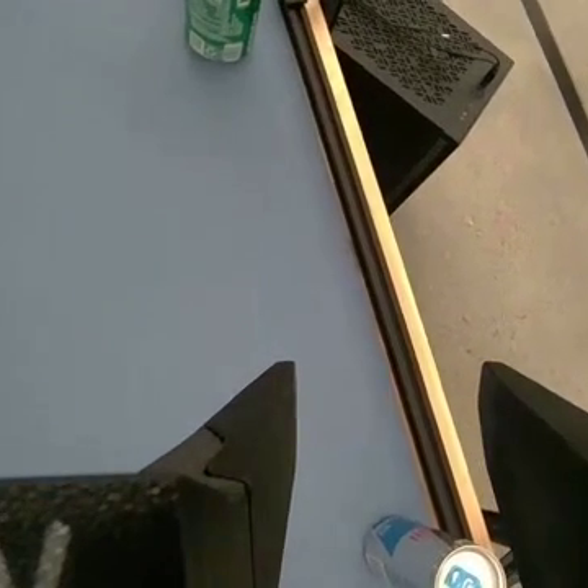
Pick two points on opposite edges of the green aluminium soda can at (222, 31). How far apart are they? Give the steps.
True size ≈ 6.1 cm
Edge pixels: (187, 31), (253, 31)
Size in the image = 253 − 187 = 66 px
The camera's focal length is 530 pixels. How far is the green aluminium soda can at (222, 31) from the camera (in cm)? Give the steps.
Depth = focal length × true size ÷ size in the image = 530 × 6.1 ÷ 66 = 49.0 cm
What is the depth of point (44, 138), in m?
0.453
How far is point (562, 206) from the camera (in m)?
1.784
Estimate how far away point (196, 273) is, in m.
0.468
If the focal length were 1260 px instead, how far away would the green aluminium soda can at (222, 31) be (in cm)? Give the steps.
Depth = focal length × true size ÷ size in the image = 1260 × 6.1 ÷ 66 = 116.5 cm
